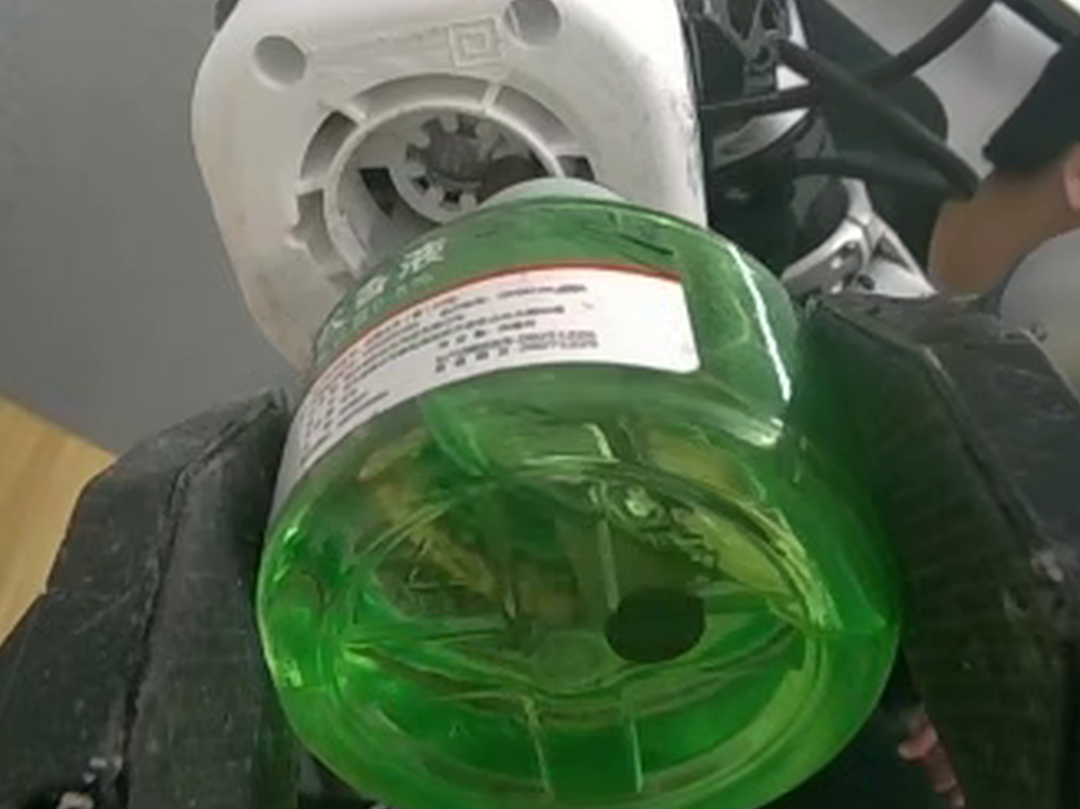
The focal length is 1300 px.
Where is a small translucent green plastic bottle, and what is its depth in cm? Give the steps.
Position in the image: (576, 599)
Edges: (258, 580), (840, 461)
Size in pixels = √((840 − 258)² + (580 − 461)²) = 594 px
Physical size ≈ 4.0 cm
Distance from the camera = focal length × physical size / size in pixels = 1300 × 4.0 / 594 = 8.8 cm
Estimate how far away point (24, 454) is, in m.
0.46
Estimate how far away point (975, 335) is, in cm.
8.4
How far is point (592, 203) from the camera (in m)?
0.10
